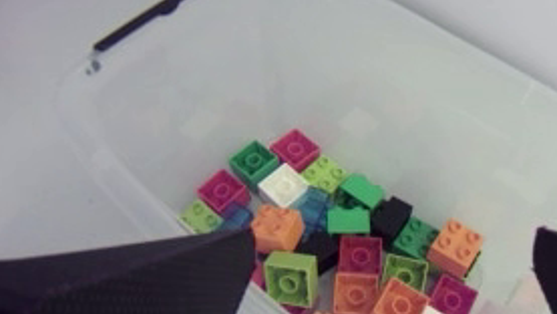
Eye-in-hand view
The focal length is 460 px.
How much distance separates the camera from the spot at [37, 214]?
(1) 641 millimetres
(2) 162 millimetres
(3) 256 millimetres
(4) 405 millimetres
4
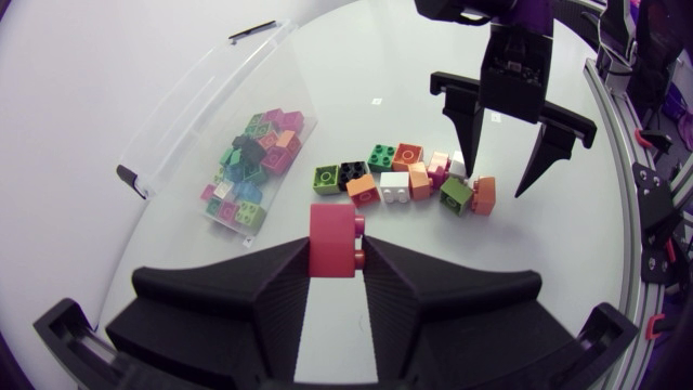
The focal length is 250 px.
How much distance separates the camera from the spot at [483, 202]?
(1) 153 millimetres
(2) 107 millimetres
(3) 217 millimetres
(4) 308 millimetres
3
